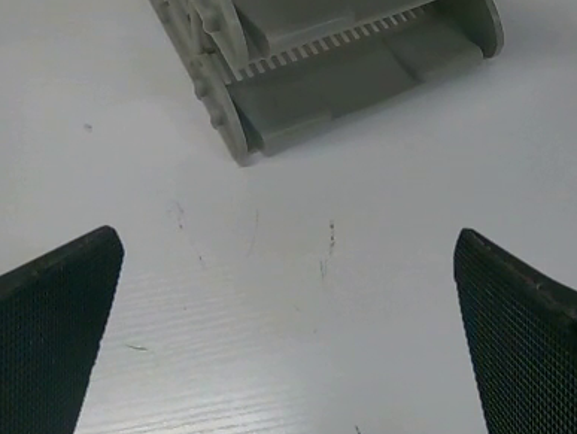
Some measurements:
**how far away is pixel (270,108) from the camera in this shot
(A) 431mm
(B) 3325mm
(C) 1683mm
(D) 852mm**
A

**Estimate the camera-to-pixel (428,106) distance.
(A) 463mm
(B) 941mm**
A

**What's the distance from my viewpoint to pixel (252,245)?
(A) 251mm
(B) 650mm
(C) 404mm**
C

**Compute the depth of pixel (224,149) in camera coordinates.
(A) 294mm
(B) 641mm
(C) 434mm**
C

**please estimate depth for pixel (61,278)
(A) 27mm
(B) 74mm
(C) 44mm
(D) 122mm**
D

